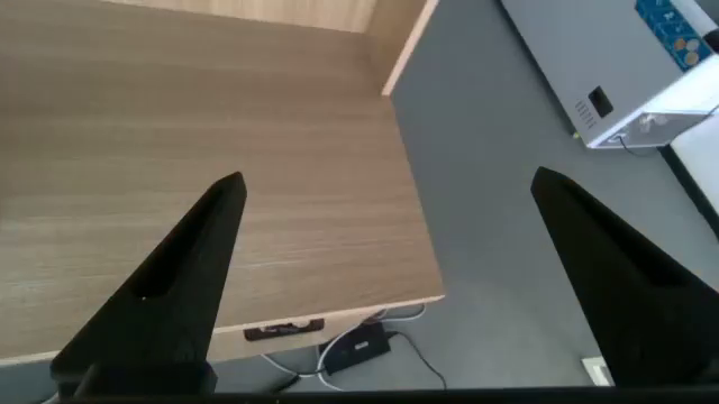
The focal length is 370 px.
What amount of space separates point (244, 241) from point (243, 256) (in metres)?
0.018

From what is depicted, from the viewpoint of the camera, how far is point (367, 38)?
2.164ft

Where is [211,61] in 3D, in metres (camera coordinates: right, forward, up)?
(-0.206, 0.519, 0.192)

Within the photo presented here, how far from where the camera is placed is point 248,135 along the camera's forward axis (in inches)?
19.20

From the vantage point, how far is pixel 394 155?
56.5 centimetres

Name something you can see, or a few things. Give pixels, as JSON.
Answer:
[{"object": "grey floor", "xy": [504, 202]}]

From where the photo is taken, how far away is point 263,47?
1.856 ft

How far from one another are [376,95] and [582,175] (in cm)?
168.9

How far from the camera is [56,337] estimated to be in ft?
1.091

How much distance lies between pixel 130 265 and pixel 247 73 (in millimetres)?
303

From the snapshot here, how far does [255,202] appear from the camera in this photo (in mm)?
450

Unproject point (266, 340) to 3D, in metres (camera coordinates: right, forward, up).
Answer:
(-0.134, 0.542, -0.214)

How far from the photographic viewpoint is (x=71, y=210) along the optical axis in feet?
1.242

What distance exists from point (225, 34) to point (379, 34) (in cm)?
25.7

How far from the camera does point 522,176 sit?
174.2 cm

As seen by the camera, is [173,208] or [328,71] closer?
[173,208]
